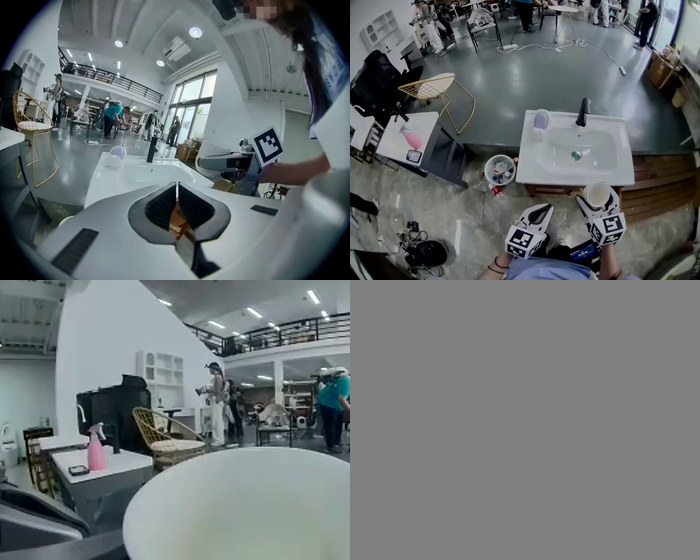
Please tell me the depth of the point at (95,320) as seen from the camera. I need it in metres. Roughly is fine. Tell me briefly.
The camera is 3.4 m from the point at (95,320).
What's farther from the viewpoint: the point at (177,330) or the point at (126,330)? Tell me briefly.
The point at (177,330) is further.
Please give distance of the point at (132,384) from the point at (126,330). I need it in metres. Roughly is fine. Tell me briefly.
Roughly 2.0 m in a straight line.
From where this photo was taken, how far away is the point at (166,379)? I need it in metres. Roughly is fine. Tell me briefly.
4.5 m or so.
How far into the scene is the point at (132,384), counting from the camera? I need it in metres. Roughly is fine. Tell me briefly.
I'd say 2.5 m.
Straight-line distance, the point at (171,352) to the point at (95,320)? I need it in metres. Roughly is fine. Tell me briefly.
Straight line: 1.8 m.
